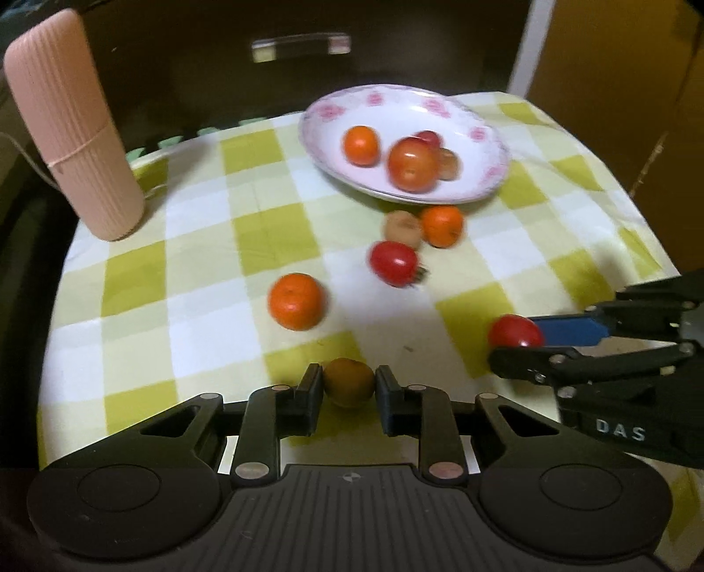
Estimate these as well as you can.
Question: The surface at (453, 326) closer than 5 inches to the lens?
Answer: No.

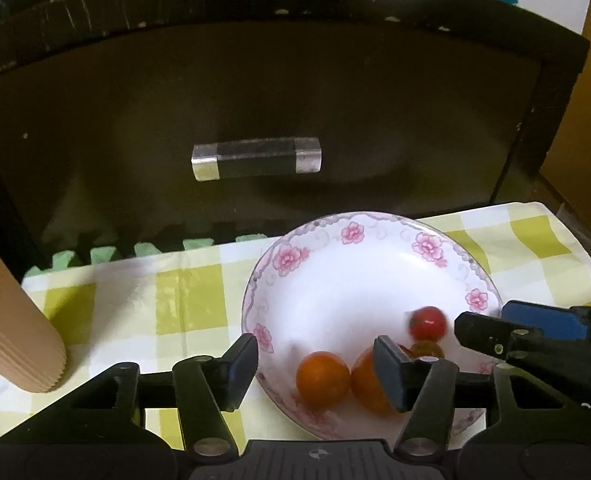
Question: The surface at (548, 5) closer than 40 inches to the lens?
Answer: Yes.

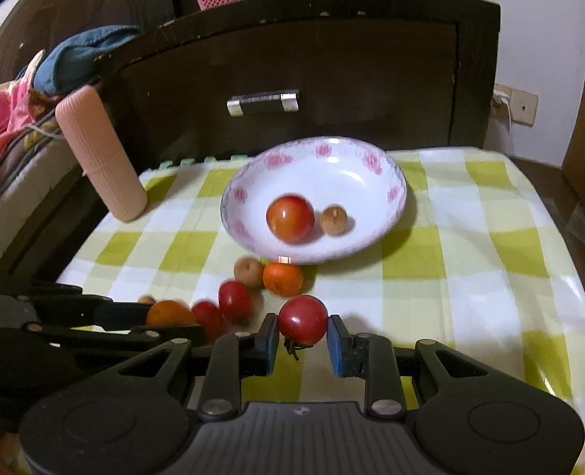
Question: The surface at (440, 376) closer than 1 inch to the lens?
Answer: No.

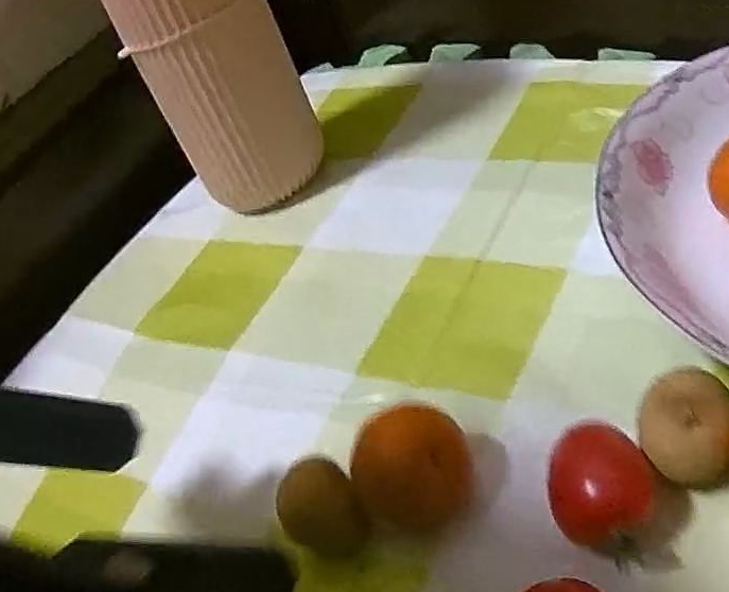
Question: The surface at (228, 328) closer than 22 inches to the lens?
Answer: Yes.

